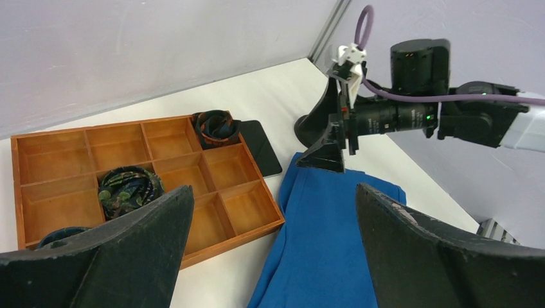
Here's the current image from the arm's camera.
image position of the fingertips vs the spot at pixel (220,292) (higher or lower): higher
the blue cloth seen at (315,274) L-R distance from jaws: 6.5 cm right
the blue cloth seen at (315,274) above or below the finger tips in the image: below
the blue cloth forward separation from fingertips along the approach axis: 5.5 cm
